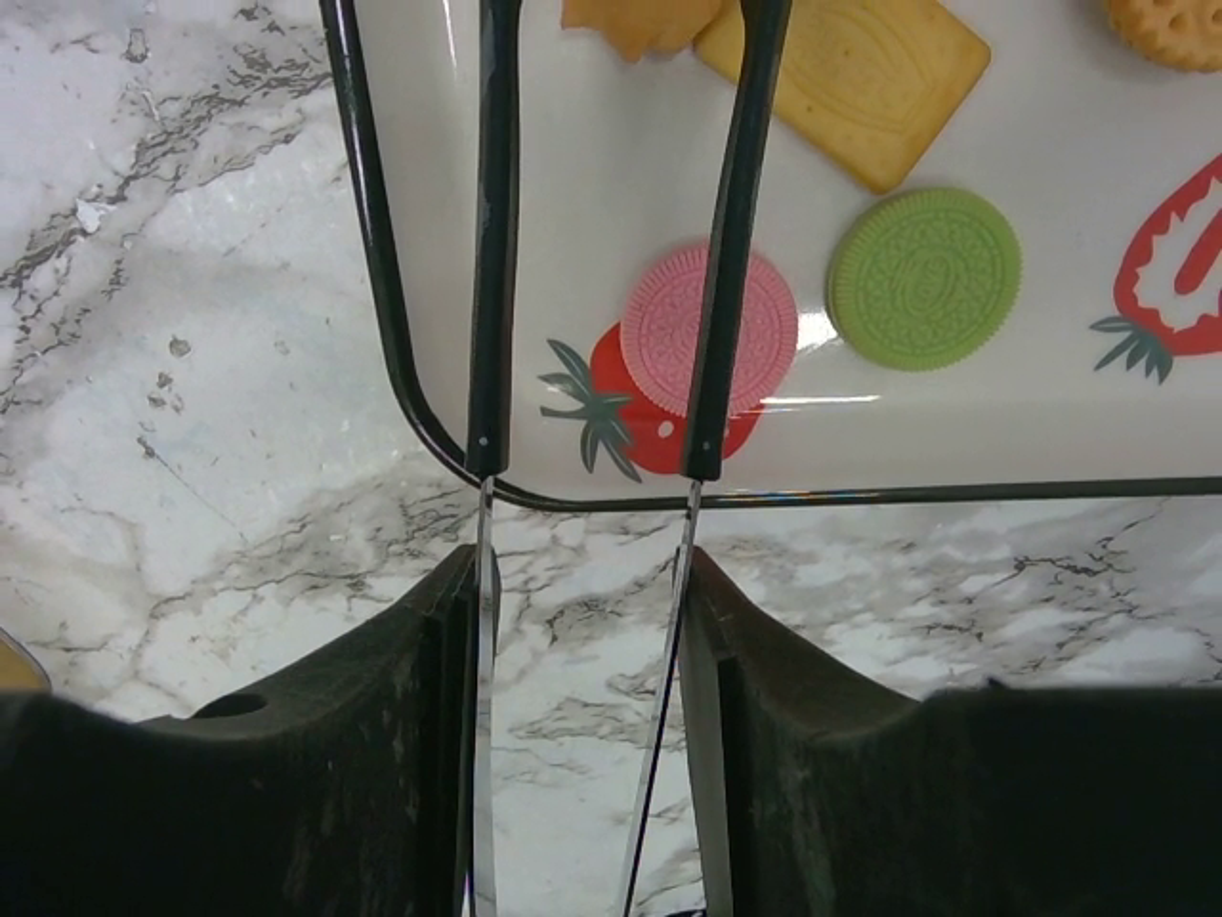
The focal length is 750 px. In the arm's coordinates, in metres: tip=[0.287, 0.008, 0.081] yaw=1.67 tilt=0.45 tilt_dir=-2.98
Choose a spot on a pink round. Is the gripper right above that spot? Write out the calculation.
Pink round: at (659, 329)
Going straight down, the gripper lands at: (602, 445)
Error right in the image ≈ 0.015 m
Error up in the image ≈ 0.032 m
Image right, in the arm's axes = (cos(yaw), sin(yaw)) = (cos(1.67), sin(1.67)) = (-0.099, 0.995)
Image up, in the arm's axes = (-sin(yaw), cos(yaw)) = (-0.995, -0.099)
Move = error right * image right + error up * image up = 0.015 * (-0.099, 0.995) + 0.032 * (-0.995, -0.099) = (-0.033, 0.012) m
Goal = tip + move = (0.287, 0.008) + (-0.033, 0.012) = (0.254, 0.020) m
Distance to move = sqrt((-0.033)^2 + 0.012^2) = 0.035 m
Lined up (within 0.02 m)? 0.035 >= 0.02, so no
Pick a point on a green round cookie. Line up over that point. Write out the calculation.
Green round cookie: at (923, 276)
Going straight down, the gripper lands at: (602, 445)
Error right in the image ≈ 0.078 m
Error up in the image ≈ 0.045 m
Image right, in the arm's axes = (cos(yaw), sin(yaw)) = (cos(1.67), sin(1.67)) = (-0.099, 0.995)
Image up, in the arm's axes = (-sin(yaw), cos(yaw)) = (-0.995, -0.099)
Move = error right * image right + error up * image up = 0.078 * (-0.099, 0.995) + 0.045 * (-0.995, -0.099) = (-0.052, 0.073) m
Goal = tip + move = (0.287, 0.008) + (-0.052, 0.073) = (0.235, 0.081) m
Distance to move = sqrt((-0.052)^2 + 0.073^2) = 0.090 m
Lined up before moving (within 0.02 m)? 0.090 >= 0.02, so no
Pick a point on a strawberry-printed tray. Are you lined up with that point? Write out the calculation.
Strawberry-printed tray: at (1093, 144)
Going straight down, the gripper lands at: (602, 445)
Error right in the image ≈ 0.116 m
Error up in the image ≈ 0.074 m
Image right, in the arm's axes = (cos(yaw), sin(yaw)) = (cos(1.67), sin(1.67)) = (-0.099, 0.995)
Image up, in the arm's axes = (-sin(yaw), cos(yaw)) = (-0.995, -0.099)
Move = error right * image right + error up * image up = 0.116 * (-0.099, 0.995) + 0.074 * (-0.995, -0.099) = (-0.085, 0.108) m
Goal = tip + move = (0.287, 0.008) + (-0.085, 0.108) = (0.202, 0.116) m
Distance to move = sqrt((-0.085)^2 + 0.108^2) = 0.137 m
Lined up (within 0.02 m)? 0.137 >= 0.02, so no
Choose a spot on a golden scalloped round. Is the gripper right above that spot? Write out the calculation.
Golden scalloped round: at (1177, 33)
Going straight down, the gripper lands at: (602, 445)
Error right in the image ≈ 0.117 m
Error up in the image ≈ 0.094 m
Image right, in the arm's axes = (cos(yaw), sin(yaw)) = (cos(1.67), sin(1.67)) = (-0.099, 0.995)
Image up, in the arm's axes = (-sin(yaw), cos(yaw)) = (-0.995, -0.099)
Move = error right * image right + error up * image up = 0.117 * (-0.099, 0.995) + 0.094 * (-0.995, -0.099) = (-0.105, 0.107) m
Goal = tip + move = (0.287, 0.008) + (-0.105, 0.107) = (0.182, 0.115) m
Distance to move = sqrt((-0.105)^2 + 0.107^2) = 0.150 m
Lined up (within 0.02 m)? 0.150 >= 0.02, so no
